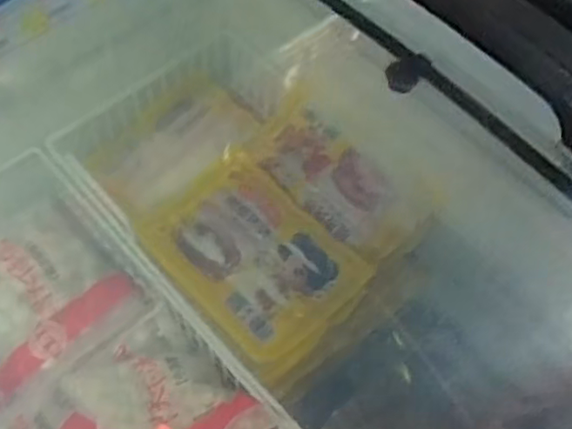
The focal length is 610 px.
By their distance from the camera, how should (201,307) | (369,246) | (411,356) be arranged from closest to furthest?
(201,307), (369,246), (411,356)

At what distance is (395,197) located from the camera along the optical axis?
0.708 meters

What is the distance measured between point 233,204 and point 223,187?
0.104ft

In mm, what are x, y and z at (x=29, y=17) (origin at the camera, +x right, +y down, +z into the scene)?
(-276, -205, 682)

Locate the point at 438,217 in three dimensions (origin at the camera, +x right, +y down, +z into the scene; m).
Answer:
(0.162, 0.008, 0.686)

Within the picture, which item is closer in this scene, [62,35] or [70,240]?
[62,35]

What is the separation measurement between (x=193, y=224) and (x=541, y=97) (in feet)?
1.181

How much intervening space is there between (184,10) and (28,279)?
1.288 feet

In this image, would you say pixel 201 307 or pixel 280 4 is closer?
pixel 201 307

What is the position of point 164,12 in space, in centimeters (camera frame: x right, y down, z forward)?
(-15.8, -24.9, 82.5)

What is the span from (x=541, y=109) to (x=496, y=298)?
0.806ft

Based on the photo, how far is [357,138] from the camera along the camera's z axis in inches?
29.36

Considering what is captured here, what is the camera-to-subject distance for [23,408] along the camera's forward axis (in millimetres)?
662

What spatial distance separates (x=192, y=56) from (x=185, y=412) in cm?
50.0

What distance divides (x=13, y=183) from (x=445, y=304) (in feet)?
1.820

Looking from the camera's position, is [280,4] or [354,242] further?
[280,4]

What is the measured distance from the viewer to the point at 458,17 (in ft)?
1.826

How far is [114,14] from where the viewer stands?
0.786 m

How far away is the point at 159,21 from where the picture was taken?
2.725ft

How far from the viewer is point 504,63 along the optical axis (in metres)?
0.528

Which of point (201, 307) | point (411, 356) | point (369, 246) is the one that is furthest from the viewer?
point (411, 356)

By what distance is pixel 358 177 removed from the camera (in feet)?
2.388

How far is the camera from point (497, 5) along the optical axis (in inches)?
22.58
